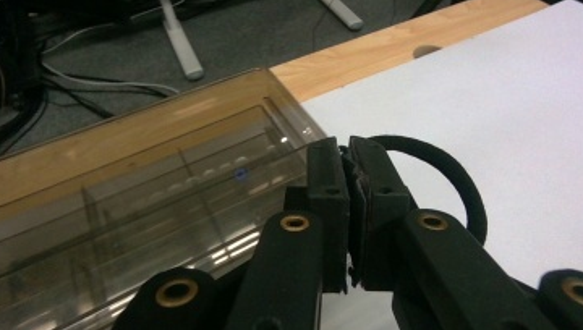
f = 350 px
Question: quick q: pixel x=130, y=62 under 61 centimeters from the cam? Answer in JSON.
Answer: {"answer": false}

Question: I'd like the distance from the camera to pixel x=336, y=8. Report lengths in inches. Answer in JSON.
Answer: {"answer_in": 63}

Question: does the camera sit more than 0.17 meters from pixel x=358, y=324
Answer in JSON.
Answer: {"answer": true}

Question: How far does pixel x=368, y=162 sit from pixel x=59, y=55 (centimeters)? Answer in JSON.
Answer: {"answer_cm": 184}

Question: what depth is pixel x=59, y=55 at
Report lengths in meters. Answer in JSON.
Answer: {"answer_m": 1.55}

